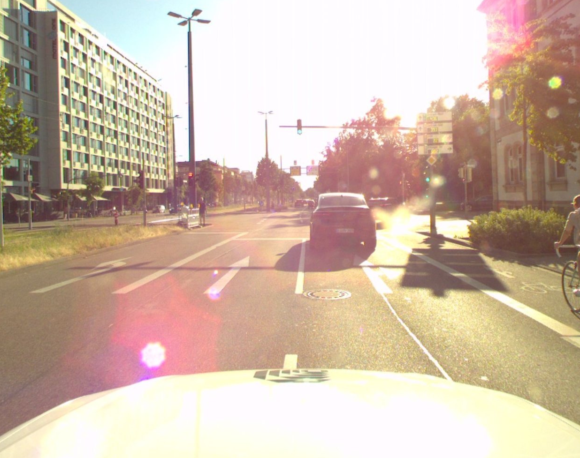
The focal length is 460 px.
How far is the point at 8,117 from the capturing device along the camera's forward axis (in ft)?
43.1

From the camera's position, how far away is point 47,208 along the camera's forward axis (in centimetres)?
6849

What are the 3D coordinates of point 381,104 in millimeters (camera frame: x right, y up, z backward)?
(15094, 20601, -74670)

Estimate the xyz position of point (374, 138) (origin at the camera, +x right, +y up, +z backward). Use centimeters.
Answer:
(1456, 1563, -7799)

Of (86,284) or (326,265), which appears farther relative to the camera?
(326,265)

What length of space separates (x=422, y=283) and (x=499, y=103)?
19.9m

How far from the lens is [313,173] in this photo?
7672 centimetres

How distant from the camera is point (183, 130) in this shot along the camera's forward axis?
86.0 feet

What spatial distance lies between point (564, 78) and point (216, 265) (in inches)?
397

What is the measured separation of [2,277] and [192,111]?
1866 cm

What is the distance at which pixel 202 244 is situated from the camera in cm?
1594

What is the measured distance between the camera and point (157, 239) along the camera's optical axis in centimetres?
1829

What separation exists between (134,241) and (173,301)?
9808 millimetres

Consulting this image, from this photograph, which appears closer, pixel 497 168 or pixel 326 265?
pixel 326 265

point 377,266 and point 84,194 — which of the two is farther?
point 84,194

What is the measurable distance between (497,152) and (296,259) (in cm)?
1830

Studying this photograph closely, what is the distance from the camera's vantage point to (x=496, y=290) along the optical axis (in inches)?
299

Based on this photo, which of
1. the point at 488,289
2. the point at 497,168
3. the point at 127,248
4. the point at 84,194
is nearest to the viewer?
the point at 488,289

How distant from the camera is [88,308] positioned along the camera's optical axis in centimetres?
657

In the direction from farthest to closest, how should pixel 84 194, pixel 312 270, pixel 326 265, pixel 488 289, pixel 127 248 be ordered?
1. pixel 84 194
2. pixel 127 248
3. pixel 326 265
4. pixel 312 270
5. pixel 488 289

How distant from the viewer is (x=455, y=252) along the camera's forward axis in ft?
41.0

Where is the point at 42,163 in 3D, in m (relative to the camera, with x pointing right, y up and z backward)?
(-36.70, 9.61, -66.47)

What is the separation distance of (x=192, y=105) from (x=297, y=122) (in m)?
6.43
